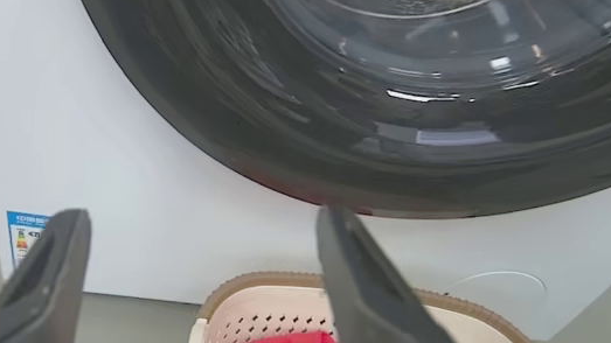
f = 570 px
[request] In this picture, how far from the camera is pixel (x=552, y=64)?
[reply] around 18.2 inches
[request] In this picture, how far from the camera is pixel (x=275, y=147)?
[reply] around 17.6 inches
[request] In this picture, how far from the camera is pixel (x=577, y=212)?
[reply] around 21.8 inches
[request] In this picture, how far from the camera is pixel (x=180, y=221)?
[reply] around 21.2 inches
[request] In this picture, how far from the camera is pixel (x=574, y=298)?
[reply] around 25.3 inches
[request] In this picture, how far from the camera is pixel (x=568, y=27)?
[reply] around 17.9 inches
